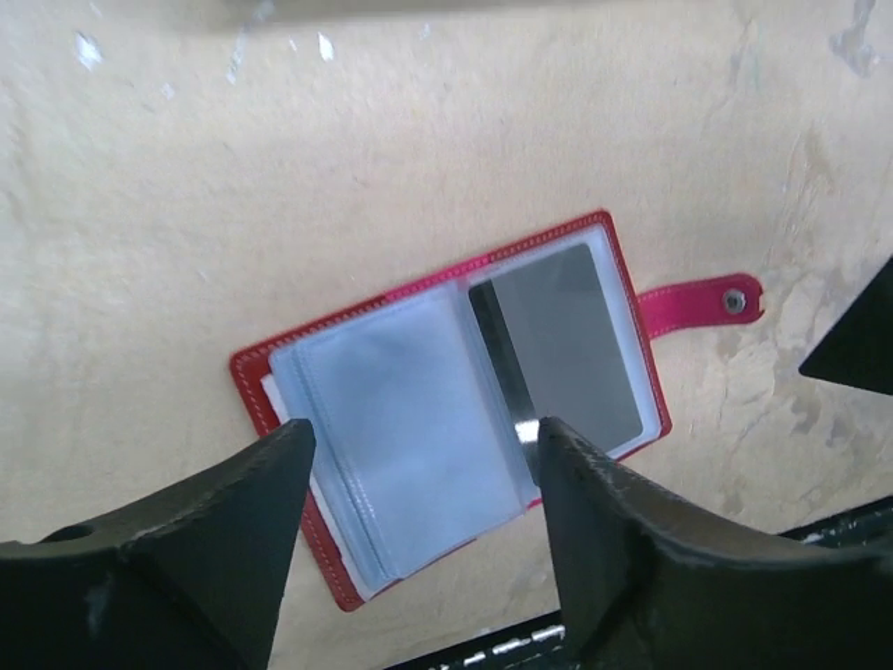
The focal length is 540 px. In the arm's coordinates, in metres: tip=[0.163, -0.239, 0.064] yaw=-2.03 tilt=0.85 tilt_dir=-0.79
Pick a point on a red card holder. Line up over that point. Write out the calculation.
Red card holder: pixel (720, 300)
Where the gripper would land: (383, 406)
Offset right in the picture ≈ 0.133 m
Offset up in the picture ≈ 0.038 m
Picture right, in the arm's axes = (cos(yaw), sin(yaw)) = (cos(-2.03), sin(-2.03)) = (-0.443, -0.896)
Picture up, in the arm's axes = (-sin(yaw), cos(yaw)) = (0.896, -0.443)
Move = offset right × picture right + offset up × picture up = 0.133 × (-0.443, -0.896) + 0.038 × (0.896, -0.443) = (-0.025, -0.136) m
Target = tip + move = (0.163, -0.239) + (-0.025, -0.136) = (0.138, -0.375) m
Length of the move = √((-0.025)² + (-0.136)²) = 0.138 m
Already lined up (within 0.02 m)? 0.138 ≥ 0.02, so no
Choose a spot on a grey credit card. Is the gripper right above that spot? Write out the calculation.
Grey credit card: pixel (540, 313)
Where the gripper would land: (383, 406)
Offset right in the picture ≈ 0.062 m
Offset up in the picture ≈ 0.033 m
Picture right, in the arm's axes = (cos(yaw), sin(yaw)) = (cos(-2.03), sin(-2.03)) = (-0.443, -0.896)
Picture up, in the arm's axes = (-sin(yaw), cos(yaw)) = (0.896, -0.443)
Move = offset right × picture right + offset up × picture up = 0.062 × (-0.443, -0.896) + 0.033 × (0.896, -0.443) = (0.002, -0.070) m
Target = tip + move = (0.163, -0.239) + (0.002, -0.070) = (0.165, -0.309) m
Length of the move = √(0.002² + (-0.070)²) = 0.070 m
Lined up (within 0.02 m)? 0.070 ≥ 0.02, so no
